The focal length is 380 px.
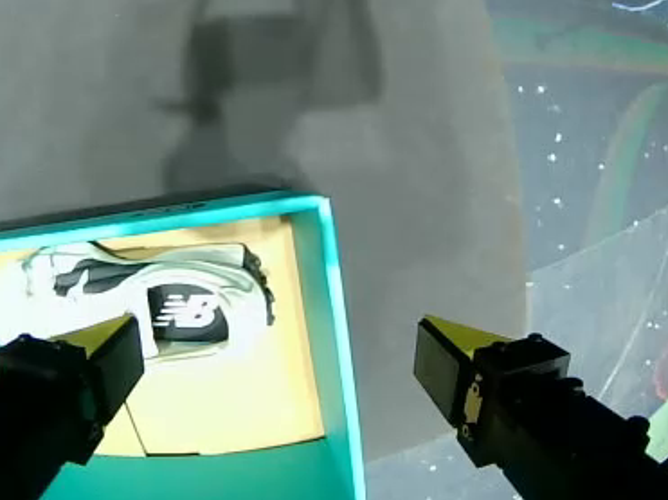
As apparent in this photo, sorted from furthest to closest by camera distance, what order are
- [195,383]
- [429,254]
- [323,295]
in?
[429,254], [195,383], [323,295]

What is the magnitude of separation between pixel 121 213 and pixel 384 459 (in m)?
0.433

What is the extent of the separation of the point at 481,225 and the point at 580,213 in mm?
1316

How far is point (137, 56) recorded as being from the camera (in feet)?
0.986

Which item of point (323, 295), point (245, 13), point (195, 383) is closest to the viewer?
point (323, 295)

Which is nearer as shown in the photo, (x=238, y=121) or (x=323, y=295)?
(x=323, y=295)

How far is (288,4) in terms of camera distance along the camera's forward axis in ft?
1.072

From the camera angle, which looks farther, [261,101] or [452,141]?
[452,141]

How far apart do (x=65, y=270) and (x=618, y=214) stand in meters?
2.024

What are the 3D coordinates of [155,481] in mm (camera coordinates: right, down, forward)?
(-182, 265, 330)

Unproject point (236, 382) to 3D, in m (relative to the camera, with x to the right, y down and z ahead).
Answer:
(-0.098, 0.142, 0.376)

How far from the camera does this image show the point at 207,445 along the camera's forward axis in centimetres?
38.0

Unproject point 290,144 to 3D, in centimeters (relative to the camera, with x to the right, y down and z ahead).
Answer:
(-4.1, -10.0, 35.4)

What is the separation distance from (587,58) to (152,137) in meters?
1.828

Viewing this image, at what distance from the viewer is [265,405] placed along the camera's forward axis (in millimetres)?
388

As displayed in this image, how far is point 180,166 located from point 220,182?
4.1 centimetres

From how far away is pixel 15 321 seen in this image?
0.246 m

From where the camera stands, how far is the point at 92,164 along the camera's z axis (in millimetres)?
309

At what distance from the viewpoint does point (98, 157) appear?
31.0 centimetres

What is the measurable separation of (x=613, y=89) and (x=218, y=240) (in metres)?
1.950

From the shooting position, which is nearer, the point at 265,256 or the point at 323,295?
the point at 323,295

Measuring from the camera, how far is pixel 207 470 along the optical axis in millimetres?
357

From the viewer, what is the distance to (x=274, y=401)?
390mm
